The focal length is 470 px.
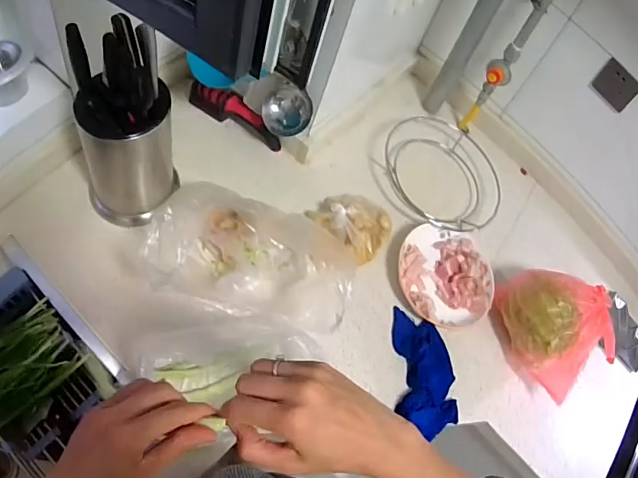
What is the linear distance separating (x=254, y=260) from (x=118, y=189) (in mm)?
242

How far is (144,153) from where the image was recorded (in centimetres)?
65.0

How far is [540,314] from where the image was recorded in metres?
0.738

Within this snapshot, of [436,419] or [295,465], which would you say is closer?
[295,465]

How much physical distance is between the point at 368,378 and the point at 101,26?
0.659 metres

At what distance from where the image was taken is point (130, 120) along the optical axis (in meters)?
0.563

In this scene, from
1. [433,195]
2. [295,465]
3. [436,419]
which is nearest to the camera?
[295,465]

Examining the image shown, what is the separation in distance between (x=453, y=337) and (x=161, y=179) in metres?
0.573

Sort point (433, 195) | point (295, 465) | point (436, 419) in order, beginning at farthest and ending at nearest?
point (433, 195), point (436, 419), point (295, 465)

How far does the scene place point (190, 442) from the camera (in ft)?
1.008

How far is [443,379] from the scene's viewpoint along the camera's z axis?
75.6 cm

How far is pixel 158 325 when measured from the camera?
67.7 cm

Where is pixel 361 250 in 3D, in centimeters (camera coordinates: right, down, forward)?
(7.4, 2.0, 81.0)

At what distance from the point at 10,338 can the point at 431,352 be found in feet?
2.287

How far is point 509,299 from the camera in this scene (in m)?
0.798

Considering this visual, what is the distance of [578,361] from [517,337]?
0.129 m

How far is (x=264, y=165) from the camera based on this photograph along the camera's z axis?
0.856 meters

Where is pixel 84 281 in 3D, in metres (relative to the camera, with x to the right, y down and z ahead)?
(-0.374, 0.068, 0.689)

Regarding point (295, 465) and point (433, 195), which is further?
point (433, 195)

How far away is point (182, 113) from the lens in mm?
884

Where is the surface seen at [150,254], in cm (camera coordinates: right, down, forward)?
(-21.0, 1.9, 56.4)

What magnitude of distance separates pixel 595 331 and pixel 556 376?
0.347ft
